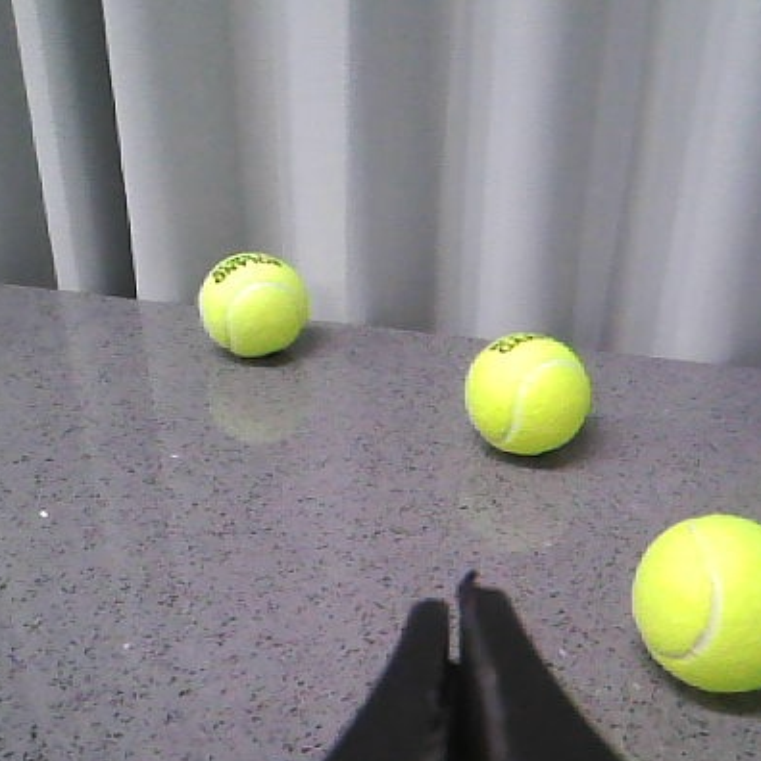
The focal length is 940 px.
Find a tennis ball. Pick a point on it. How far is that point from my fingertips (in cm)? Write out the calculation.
Where the fingertips would meet: pixel (467, 666), depth ≈ 11.7 cm
Tennis ball: pixel (725, 606), depth ≈ 34.3 cm
Forward = object depth - fingertip depth = 34.3 - 11.7 = 22.6 cm
Right of the fingertips ≈ 9.9 cm
Down from the fingertips ≈ 4.0 cm
Distance = √(forward² + right² + down²) = √(22.6² + 9.9² + 4.0²) = 25.0 cm
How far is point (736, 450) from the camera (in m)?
0.54
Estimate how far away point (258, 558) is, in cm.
43.3
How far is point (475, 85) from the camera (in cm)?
61.8
